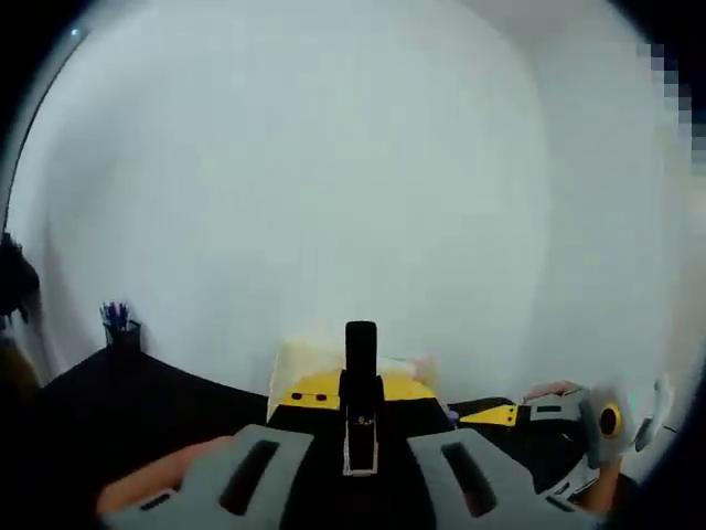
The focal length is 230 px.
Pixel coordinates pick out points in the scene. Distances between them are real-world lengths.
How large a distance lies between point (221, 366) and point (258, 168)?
417mm

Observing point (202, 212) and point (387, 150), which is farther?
point (387, 150)

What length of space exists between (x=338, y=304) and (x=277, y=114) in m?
0.411

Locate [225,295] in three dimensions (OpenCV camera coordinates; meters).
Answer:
(-0.257, 0.059, 0.401)

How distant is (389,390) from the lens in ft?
0.293

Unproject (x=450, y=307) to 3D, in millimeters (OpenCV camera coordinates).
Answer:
(215, 98, 505)

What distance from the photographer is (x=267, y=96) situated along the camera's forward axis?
37.7cm

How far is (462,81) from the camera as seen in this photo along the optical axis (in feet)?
1.529

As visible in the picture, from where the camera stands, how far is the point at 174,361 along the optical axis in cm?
38.2

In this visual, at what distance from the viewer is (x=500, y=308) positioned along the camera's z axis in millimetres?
544

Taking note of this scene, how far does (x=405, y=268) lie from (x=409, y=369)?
0.204 m

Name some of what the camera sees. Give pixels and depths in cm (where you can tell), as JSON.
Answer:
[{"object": "pen cup", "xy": [119, 324]}, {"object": "white wall", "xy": [331, 178], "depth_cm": 42.4}, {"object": "pale wooden drawer", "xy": [303, 360], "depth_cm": 39.4}, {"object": "black worktop", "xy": [145, 398]}]

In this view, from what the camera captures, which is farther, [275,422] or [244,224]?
[244,224]

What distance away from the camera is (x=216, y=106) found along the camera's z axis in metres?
0.354

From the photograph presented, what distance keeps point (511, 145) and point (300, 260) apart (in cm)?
66.7

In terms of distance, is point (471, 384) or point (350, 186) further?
point (471, 384)

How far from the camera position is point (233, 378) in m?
0.417

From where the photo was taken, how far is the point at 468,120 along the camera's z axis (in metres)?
0.478
